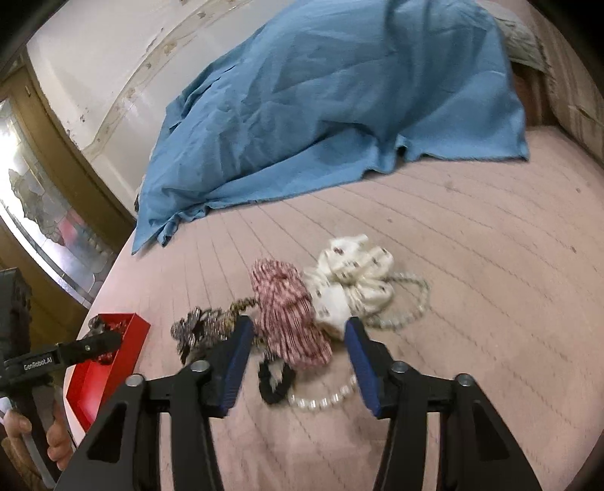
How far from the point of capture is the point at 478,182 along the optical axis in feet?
0.652

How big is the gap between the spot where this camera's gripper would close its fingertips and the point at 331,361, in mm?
60

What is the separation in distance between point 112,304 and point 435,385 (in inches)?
26.40

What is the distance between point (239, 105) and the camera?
1.074 feet

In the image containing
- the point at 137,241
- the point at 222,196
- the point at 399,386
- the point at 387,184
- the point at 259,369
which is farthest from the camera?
the point at 137,241

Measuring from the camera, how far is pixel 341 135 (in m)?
0.334

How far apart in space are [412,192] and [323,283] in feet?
0.549

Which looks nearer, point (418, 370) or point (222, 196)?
point (418, 370)

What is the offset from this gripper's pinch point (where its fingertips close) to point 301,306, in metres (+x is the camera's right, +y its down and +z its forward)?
(0.001, -0.010, 0.008)

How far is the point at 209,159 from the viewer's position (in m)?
0.408

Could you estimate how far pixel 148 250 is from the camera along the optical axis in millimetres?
540

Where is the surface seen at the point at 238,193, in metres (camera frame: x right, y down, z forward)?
(-0.119, -0.136, 0.438)

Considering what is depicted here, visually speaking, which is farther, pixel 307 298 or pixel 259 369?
pixel 259 369

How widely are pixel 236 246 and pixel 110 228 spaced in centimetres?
111.1

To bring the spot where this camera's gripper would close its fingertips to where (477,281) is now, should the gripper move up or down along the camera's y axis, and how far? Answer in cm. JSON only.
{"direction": "up", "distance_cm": 2.1}

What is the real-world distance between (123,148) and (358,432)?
1.314 meters

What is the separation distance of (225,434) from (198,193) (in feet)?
1.571

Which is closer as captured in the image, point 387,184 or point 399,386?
point 399,386

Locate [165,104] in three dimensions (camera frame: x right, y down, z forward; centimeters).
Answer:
(-50.0, -59.3, 61.6)

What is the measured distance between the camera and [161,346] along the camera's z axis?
0.873 ft

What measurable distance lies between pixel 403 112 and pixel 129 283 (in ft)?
2.243

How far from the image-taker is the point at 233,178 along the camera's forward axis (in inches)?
17.35

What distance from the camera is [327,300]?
15.6 cm

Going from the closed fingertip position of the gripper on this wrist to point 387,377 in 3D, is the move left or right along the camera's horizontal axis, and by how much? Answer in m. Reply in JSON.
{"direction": "right", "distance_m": 0.029}

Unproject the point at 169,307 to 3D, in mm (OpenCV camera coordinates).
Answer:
(-200, 70, 315)

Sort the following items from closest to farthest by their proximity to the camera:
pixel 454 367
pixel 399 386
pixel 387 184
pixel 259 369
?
pixel 399 386, pixel 454 367, pixel 259 369, pixel 387 184

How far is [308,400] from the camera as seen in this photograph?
0.498 feet
